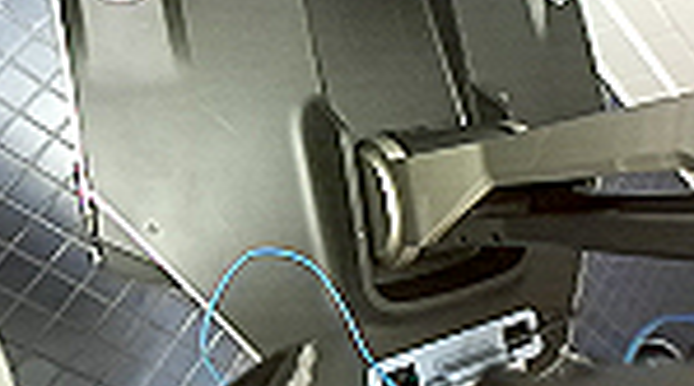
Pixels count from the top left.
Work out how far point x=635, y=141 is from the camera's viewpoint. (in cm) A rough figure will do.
19
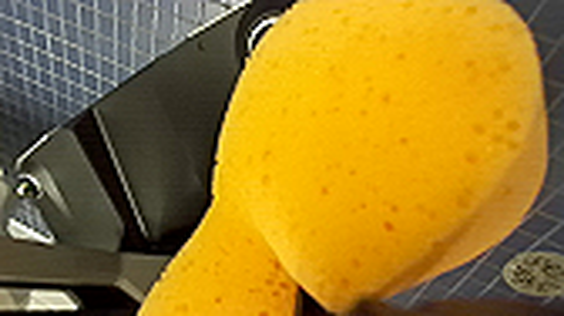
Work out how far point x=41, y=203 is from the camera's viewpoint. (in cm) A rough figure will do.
54
